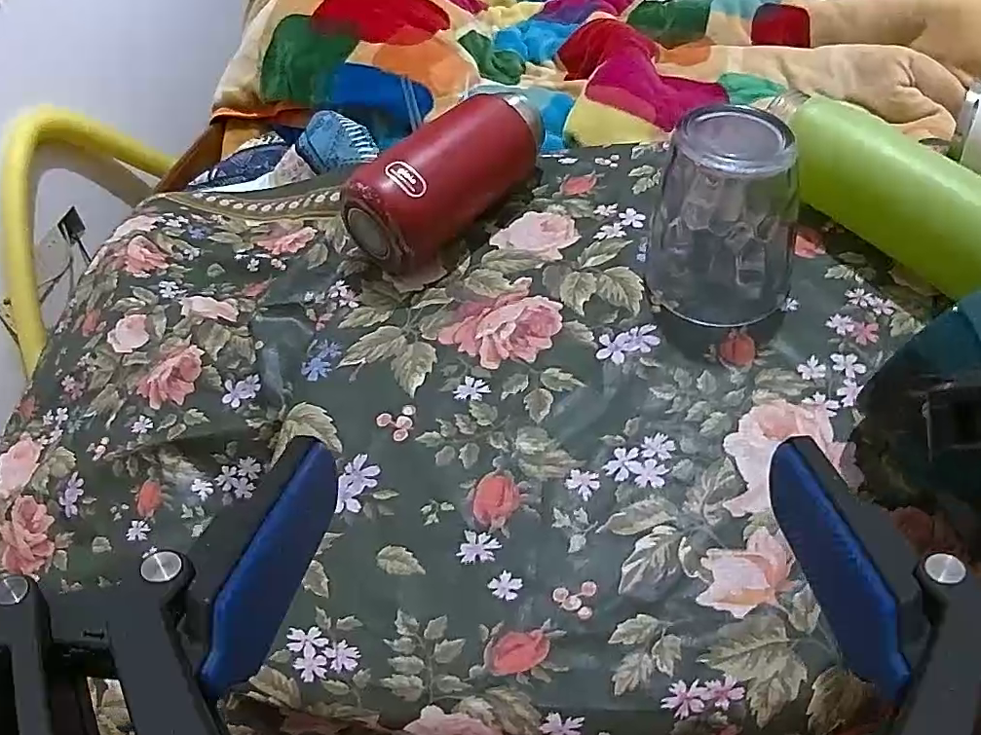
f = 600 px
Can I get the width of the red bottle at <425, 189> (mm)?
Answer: Around 58mm.
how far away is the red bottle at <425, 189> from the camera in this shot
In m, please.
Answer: Around 0.288m.
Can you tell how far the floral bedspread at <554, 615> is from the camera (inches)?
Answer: Around 7.2in.
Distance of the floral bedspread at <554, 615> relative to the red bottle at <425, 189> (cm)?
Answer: Around 20.2cm.
